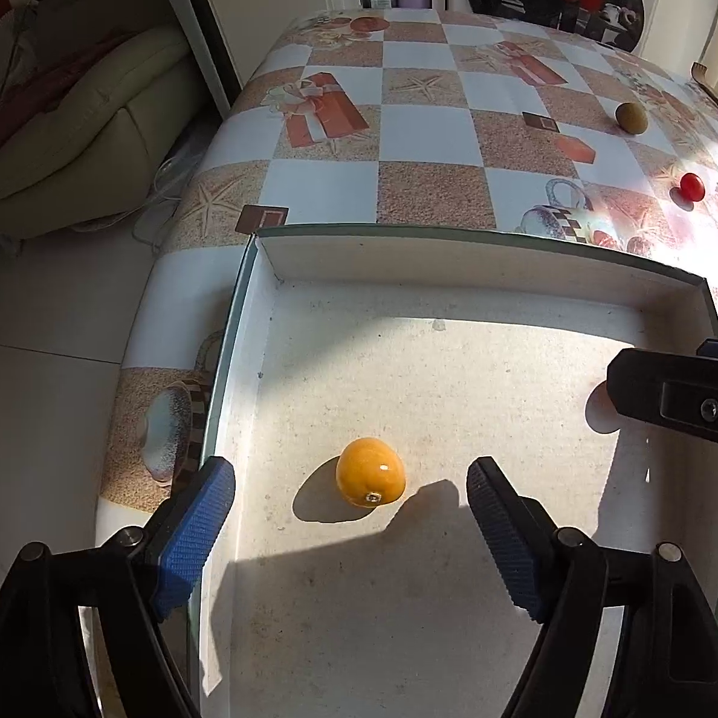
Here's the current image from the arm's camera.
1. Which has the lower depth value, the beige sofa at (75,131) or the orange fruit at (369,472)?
The orange fruit
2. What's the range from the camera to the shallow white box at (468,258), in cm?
14.1 cm
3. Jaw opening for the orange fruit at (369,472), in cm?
2.3 cm
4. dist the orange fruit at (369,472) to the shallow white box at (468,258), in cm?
9.1 cm
